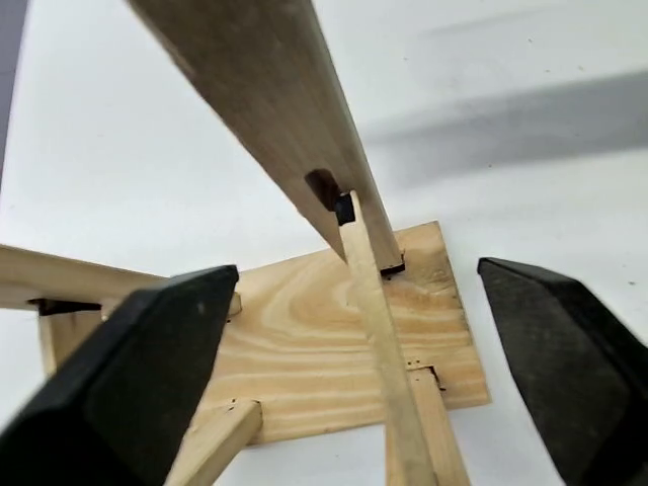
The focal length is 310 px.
Looking through the camera, pixel column 354, row 190 is about 10.3 cm away.
Between pixel column 284, row 69 and pixel column 88, row 280, the nearer to the camera turns out to be pixel column 284, row 69.
From the lens, pixel column 537, row 417 is about 7.3 cm away.
